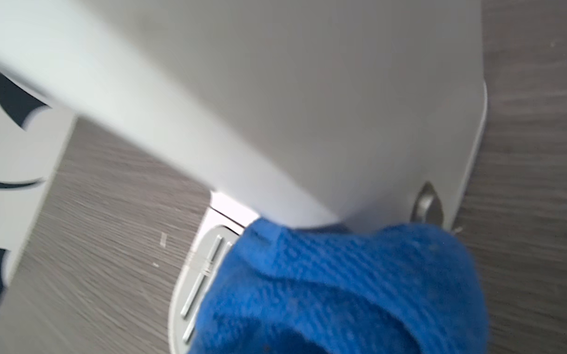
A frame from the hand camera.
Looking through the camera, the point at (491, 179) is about 133 millimeters away.
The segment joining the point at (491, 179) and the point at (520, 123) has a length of 26 millimeters.
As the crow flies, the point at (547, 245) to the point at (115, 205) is 311 millimeters.
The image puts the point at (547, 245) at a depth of 115 millimeters.
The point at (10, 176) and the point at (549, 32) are 549 millimeters apart.
